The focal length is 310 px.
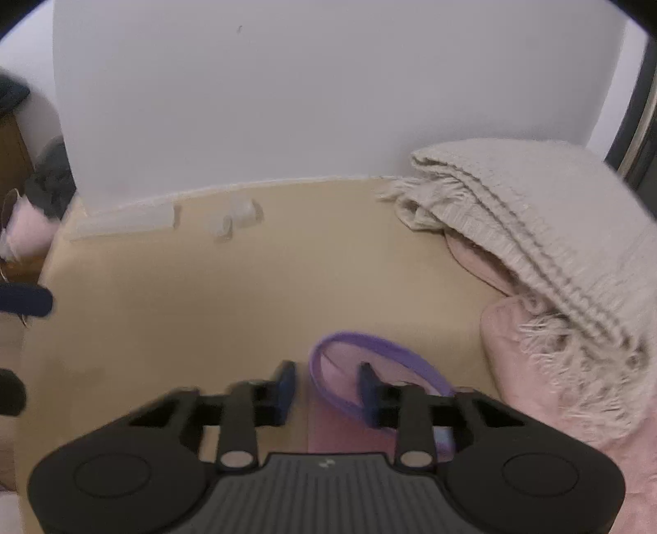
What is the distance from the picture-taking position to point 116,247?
0.211 meters

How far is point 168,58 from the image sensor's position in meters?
0.167

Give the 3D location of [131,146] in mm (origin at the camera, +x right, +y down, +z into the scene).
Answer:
(-182, -140, 213)

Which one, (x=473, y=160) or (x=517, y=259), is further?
(x=473, y=160)

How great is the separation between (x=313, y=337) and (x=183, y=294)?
9.4 centimetres

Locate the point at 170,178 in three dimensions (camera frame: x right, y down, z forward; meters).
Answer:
(-0.156, -0.118, 0.256)

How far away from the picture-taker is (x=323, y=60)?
0.220m

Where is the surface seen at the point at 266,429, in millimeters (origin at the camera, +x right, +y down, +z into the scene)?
(-33, 69, 148)

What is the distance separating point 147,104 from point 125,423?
0.261 m

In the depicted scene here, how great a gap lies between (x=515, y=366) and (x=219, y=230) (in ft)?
0.844

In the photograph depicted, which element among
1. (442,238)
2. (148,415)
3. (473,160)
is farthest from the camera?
(442,238)

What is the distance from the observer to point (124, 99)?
17.6cm

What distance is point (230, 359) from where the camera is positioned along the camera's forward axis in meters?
0.171

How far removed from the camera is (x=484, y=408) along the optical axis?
81 mm

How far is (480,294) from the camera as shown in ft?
0.797

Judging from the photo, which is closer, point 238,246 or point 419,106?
point 238,246

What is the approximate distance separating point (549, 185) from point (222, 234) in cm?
30.4

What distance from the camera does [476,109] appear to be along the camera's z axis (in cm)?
31.1

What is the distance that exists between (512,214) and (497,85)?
236 millimetres

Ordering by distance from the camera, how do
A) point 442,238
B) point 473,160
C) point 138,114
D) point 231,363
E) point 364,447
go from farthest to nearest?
1. point 442,238
2. point 473,160
3. point 138,114
4. point 231,363
5. point 364,447

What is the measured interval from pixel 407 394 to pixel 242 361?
0.358 feet

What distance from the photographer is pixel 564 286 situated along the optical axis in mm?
181

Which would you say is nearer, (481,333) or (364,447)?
(364,447)
